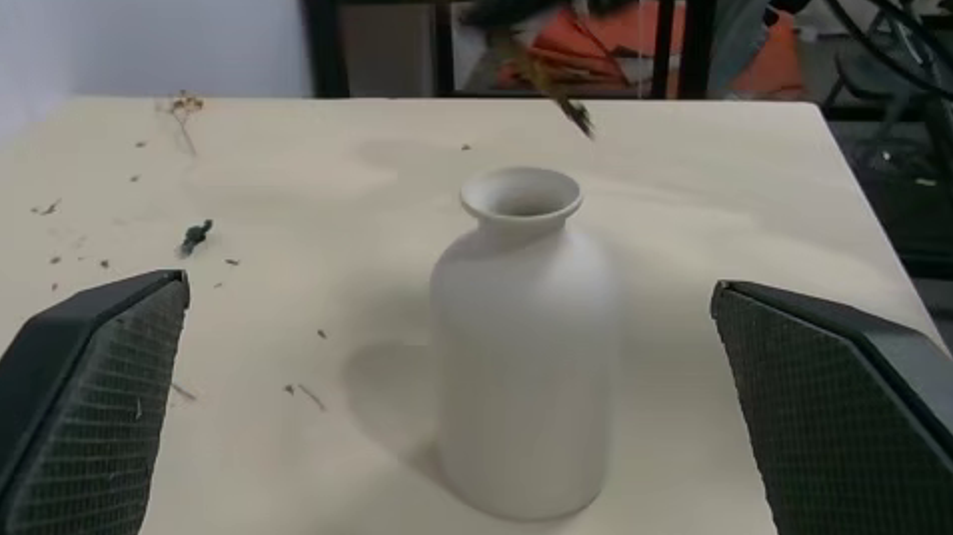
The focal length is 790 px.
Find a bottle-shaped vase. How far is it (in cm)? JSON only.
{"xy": [518, 350], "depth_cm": 28.3}
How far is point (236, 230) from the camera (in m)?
0.573
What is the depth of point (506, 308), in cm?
28.1
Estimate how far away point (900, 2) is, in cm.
38.8
